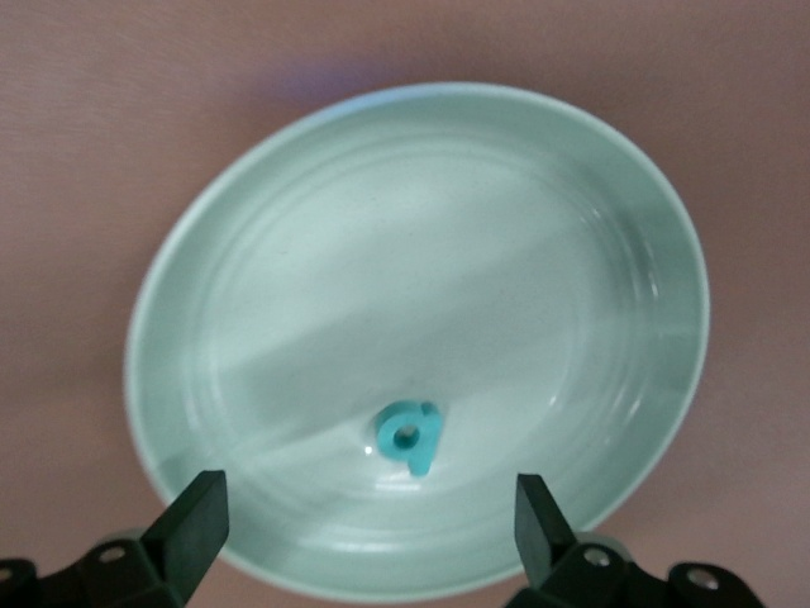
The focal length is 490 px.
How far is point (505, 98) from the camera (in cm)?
13.1
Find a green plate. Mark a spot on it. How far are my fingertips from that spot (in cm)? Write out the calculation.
Where the fingertips would meet: pixel (375, 484), depth ≈ 16.4 cm
Green plate: pixel (465, 247), depth ≈ 17.2 cm
Forward = object depth − fingertip depth = 17.2 − 16.4 = 0.8 cm
Right of the fingertips ≈ 3.1 cm
Down from the fingertips ≈ -8.0 cm
Total distance = √(forward² + right² + down²) = √(0.8² + 3.1² + (-8.0)²) = 8.6 cm
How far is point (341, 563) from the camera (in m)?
0.202
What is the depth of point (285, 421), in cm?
18.4
